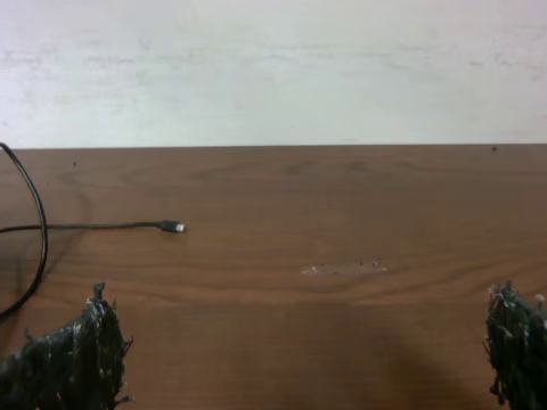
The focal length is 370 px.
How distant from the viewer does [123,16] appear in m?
0.52

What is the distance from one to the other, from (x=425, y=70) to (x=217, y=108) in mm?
321

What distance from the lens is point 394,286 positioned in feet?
1.09

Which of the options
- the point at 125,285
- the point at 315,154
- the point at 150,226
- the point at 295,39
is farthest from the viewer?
the point at 315,154

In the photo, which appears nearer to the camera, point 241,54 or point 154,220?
point 154,220

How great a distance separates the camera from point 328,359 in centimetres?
27.2

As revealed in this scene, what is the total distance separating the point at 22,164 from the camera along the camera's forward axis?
23.12 inches

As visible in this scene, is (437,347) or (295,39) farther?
(295,39)

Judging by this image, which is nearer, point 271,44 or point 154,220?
point 154,220

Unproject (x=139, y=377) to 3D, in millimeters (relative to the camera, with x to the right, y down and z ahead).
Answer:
(-95, 124, 270)

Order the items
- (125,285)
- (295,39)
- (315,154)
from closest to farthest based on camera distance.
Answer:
1. (125,285)
2. (295,39)
3. (315,154)

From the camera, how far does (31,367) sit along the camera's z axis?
2.87 inches

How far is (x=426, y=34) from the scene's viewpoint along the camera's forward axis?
1.665ft

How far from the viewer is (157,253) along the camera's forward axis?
39.0 centimetres

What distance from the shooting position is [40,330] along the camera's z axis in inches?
12.26

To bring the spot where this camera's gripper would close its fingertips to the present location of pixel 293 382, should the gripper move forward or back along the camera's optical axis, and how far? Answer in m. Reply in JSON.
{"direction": "forward", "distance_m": 0.165}

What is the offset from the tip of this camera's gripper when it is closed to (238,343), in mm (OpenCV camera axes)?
(-32, 73, 194)

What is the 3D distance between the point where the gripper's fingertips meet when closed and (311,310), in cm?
22.7

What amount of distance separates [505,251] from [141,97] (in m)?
0.53

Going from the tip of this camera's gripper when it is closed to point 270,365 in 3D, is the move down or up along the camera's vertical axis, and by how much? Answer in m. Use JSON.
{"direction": "down", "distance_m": 0.083}

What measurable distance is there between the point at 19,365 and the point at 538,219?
487mm

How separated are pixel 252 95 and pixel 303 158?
12.5 cm

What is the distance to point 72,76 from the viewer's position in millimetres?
565

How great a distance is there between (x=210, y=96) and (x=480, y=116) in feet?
1.41

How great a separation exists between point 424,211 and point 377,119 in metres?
0.21

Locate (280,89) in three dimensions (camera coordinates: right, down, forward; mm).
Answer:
(12, -175, 559)

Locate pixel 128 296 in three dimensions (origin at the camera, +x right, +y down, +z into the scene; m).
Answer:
(-0.130, 0.082, 0.340)
